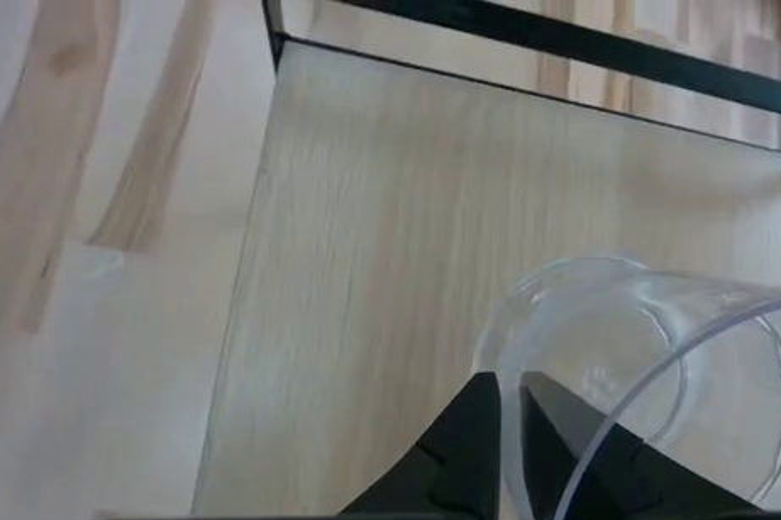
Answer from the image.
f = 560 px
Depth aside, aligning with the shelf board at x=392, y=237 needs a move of 0.035 meters left and 0.015 meters up.
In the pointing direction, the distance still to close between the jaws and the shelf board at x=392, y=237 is 0.070 meters.
